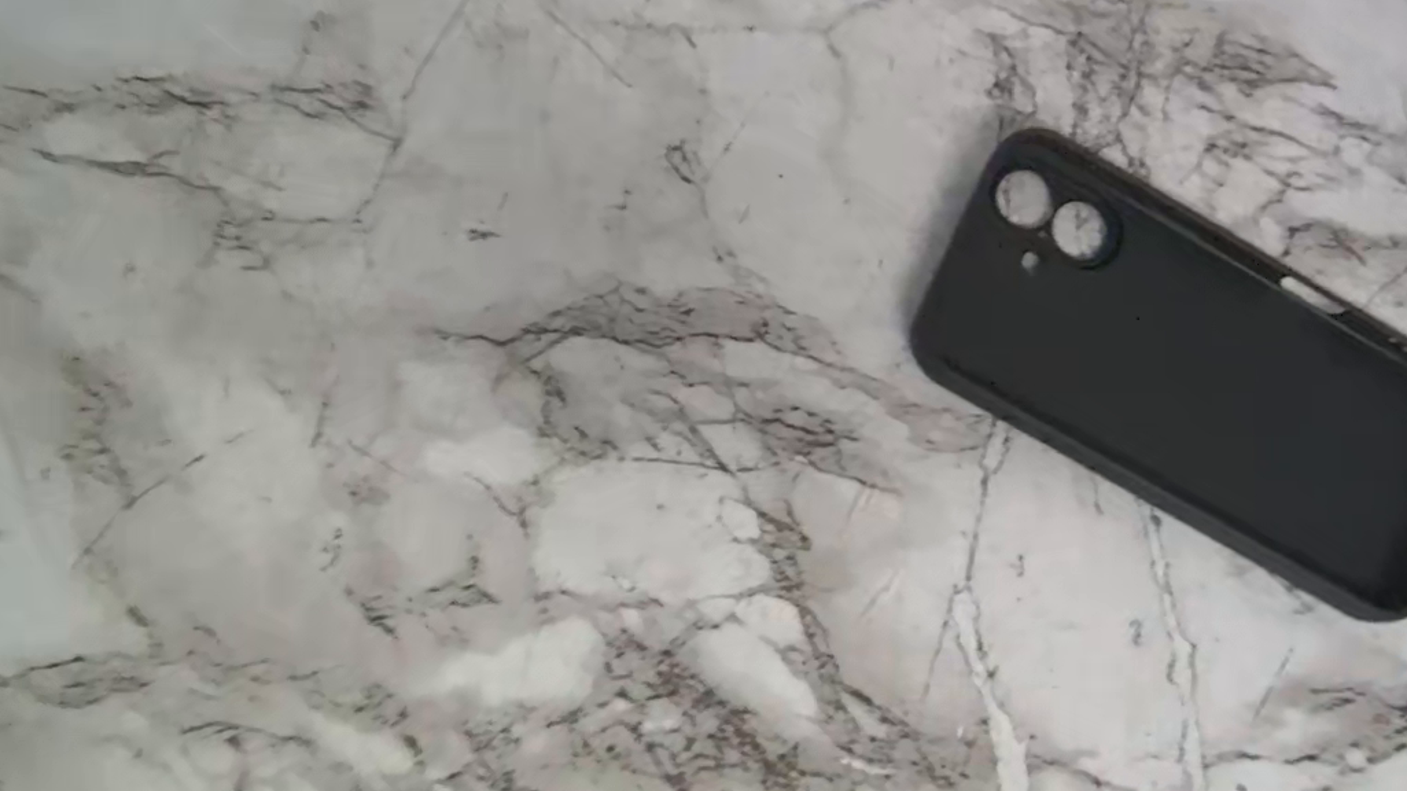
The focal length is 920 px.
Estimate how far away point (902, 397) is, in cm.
24.8
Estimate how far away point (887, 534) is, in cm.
24.0
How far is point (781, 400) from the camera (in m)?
0.244
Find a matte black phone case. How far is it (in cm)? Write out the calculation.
Location: (1258, 409)
Edges: (1141, 496), (1274, 259)
Apparent size = √((1274 - 1141)² + (496 - 259)²) = 272 px
Actual size ≈ 7.8 cm
Depth = focal length × actual size / apparent size = 920 × 7.8 / 272 = 26.4 cm
